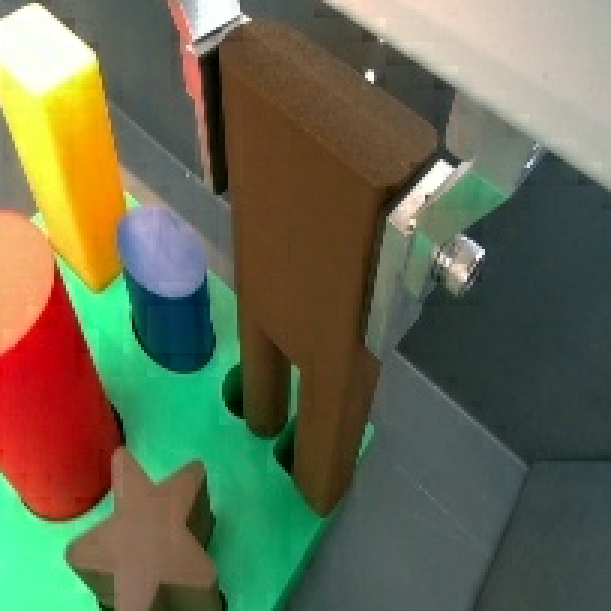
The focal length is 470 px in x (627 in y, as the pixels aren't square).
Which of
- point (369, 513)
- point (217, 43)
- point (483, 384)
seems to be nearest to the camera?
point (217, 43)

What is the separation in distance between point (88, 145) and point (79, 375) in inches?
3.67

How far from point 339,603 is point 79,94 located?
0.234 m

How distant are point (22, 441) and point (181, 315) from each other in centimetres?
8.1

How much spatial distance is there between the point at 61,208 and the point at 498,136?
0.220 meters

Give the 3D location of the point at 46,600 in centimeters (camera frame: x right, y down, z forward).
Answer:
(-11.3, 9.7, 19.3)

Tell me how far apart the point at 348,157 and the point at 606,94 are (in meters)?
0.056

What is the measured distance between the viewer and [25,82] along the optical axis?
7.66 inches

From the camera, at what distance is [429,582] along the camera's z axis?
0.264 m

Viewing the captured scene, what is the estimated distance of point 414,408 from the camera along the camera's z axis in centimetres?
31.5

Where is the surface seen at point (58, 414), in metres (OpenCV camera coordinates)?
(-0.092, 0.030, 0.167)

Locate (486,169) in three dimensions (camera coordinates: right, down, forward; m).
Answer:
(0.036, -0.021, 0.096)

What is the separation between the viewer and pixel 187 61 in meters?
0.138

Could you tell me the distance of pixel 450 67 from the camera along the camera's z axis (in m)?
0.077

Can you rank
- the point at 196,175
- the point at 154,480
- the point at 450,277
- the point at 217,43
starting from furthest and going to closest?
the point at 196,175, the point at 154,480, the point at 217,43, the point at 450,277

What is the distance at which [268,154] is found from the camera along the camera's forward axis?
0.428 feet

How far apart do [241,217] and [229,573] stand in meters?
0.126

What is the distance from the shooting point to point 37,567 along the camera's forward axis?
0.199 meters

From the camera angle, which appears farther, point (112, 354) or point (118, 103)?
point (118, 103)

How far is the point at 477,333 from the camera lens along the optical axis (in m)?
0.296

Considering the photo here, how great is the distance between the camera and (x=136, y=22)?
37.3 centimetres

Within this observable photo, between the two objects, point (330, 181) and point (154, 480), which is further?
point (154, 480)

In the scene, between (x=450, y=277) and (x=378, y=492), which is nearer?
(x=450, y=277)
